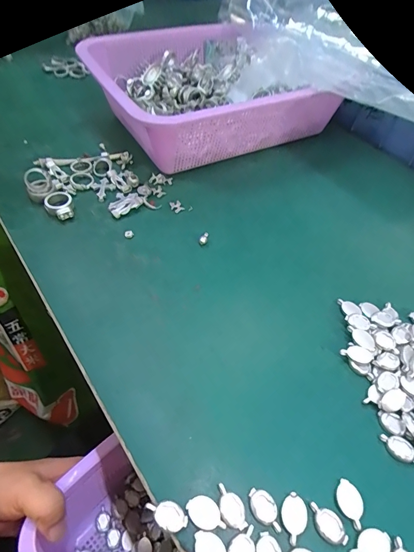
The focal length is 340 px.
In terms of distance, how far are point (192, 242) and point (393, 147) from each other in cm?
30.5

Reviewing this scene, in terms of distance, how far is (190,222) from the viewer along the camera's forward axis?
0.340m

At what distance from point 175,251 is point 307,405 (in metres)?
0.171

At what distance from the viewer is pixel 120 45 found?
0.422m

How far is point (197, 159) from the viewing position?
0.383m

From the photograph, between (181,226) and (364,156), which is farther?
(364,156)

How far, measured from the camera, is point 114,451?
12.47 inches

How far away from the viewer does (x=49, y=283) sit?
0.285 metres

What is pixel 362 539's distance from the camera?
18.6 cm

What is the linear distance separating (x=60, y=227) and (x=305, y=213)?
0.806 ft

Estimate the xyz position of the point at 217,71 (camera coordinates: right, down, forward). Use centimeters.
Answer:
(1.4, -27.7, 46.1)

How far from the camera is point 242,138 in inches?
15.39

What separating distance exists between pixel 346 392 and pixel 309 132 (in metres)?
0.335

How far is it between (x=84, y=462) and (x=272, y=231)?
274mm

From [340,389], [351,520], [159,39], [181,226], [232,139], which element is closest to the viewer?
[351,520]

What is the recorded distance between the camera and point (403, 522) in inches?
7.63

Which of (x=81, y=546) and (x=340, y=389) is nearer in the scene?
(x=340, y=389)

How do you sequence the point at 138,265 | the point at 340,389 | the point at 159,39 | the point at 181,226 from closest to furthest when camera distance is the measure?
1. the point at 340,389
2. the point at 138,265
3. the point at 181,226
4. the point at 159,39

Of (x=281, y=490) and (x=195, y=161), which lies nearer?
(x=281, y=490)

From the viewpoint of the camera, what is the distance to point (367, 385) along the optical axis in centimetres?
24.6

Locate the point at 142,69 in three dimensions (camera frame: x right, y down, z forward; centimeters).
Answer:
(-8.4, -26.9, 44.2)

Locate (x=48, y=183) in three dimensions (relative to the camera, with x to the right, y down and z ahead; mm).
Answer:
(-157, -92, 337)

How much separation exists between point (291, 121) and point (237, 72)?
0.112 meters
